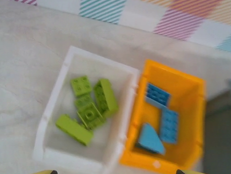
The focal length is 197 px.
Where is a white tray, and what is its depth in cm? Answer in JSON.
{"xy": [74, 158], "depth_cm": 29.3}
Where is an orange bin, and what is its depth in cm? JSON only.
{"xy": [158, 163], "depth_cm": 32.6}
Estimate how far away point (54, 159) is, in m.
0.290
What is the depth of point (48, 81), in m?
0.365
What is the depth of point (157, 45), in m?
0.459
